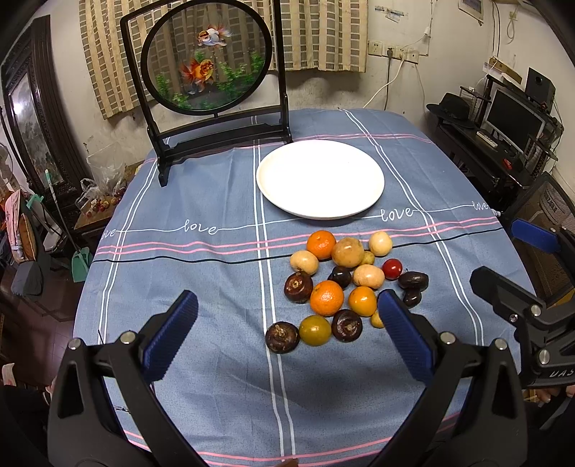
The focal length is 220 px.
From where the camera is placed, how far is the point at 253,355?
9.72 inches

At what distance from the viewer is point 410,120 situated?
1169 mm

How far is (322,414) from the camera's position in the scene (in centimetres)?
18.8

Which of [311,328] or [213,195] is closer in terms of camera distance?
[311,328]

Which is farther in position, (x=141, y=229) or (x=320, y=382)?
(x=141, y=229)

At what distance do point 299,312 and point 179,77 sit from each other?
0.54m

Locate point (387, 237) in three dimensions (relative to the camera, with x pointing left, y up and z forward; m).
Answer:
(-0.156, -0.015, 0.320)

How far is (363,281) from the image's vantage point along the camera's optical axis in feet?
0.92

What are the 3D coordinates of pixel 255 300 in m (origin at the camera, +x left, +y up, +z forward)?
(0.046, -0.105, 0.302)

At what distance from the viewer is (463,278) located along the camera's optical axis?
0.28 metres

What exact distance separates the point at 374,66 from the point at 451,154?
0.81 meters

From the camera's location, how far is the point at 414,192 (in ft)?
1.35

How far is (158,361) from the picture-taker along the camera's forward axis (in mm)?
63

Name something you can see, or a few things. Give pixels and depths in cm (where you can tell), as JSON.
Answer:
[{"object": "tablecloth", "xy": [201, 201], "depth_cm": 43.4}, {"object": "monitor", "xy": [514, 119]}, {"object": "black-framed round goldfish screen", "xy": [207, 58], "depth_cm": 35.8}, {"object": "empty white plate", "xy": [320, 178], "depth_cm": 45.6}]

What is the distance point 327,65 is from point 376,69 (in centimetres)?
37.2

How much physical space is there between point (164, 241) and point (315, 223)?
0.28m

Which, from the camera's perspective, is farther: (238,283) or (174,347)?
(238,283)

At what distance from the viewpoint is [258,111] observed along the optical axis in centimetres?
49.2
